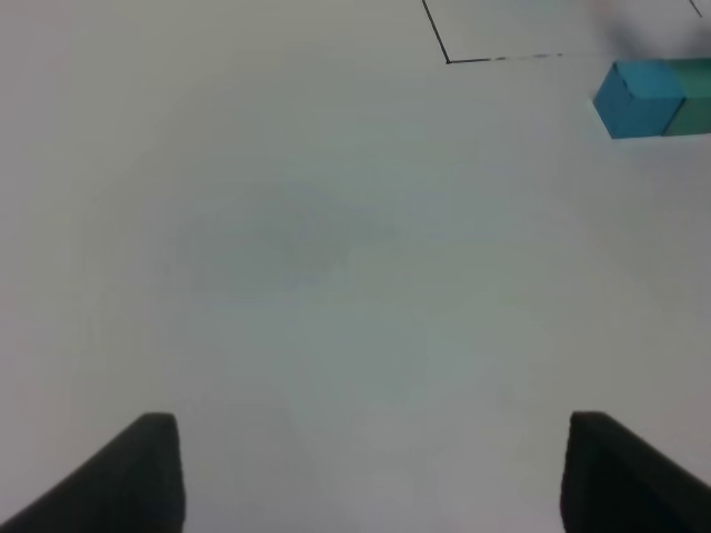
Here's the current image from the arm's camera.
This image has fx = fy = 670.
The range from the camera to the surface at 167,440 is ten centimetres.
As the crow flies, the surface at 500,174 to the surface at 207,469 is thirty-eight centimetres.
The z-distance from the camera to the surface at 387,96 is forty-nine centimetres.
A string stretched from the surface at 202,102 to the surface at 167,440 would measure forty centimetres.
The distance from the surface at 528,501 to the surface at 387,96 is forty-one centimetres.
